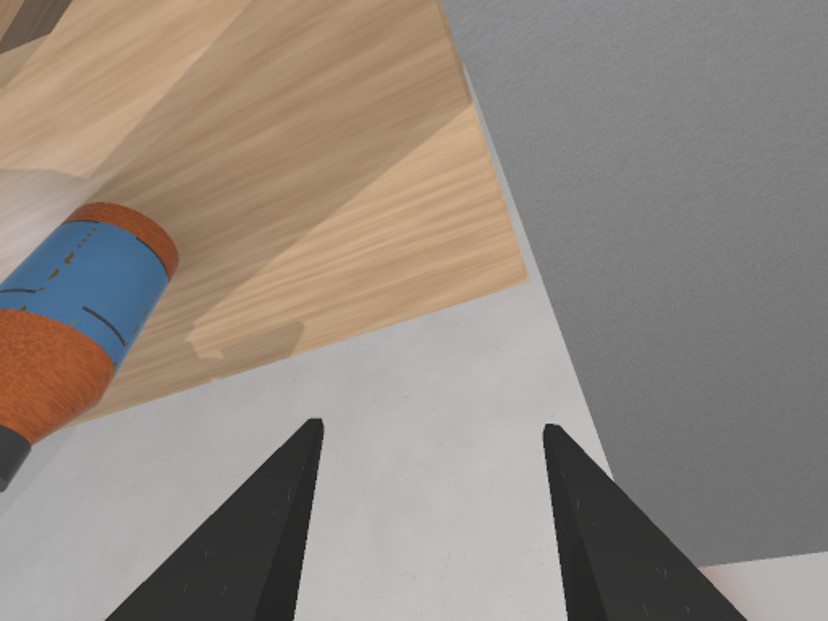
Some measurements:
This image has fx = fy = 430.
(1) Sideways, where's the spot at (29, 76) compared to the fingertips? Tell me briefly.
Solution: Estimate: 0.157 metres to the left.
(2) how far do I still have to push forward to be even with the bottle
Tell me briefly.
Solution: Roughly 0.044 metres.
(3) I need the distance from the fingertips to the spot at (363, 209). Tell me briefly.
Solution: About 0.123 metres.
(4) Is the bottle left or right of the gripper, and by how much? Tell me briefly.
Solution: 0.133 metres to the left.
